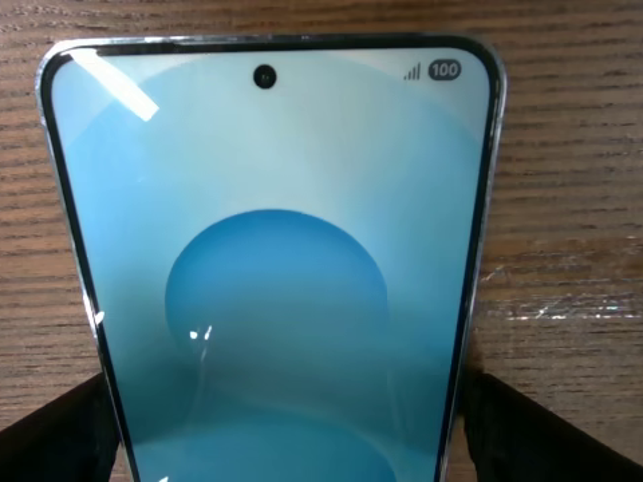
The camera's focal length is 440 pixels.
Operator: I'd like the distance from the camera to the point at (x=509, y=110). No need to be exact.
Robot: 3 inches
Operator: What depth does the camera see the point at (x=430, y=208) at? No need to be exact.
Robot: 3 inches
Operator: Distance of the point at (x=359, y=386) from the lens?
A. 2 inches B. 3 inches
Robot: B
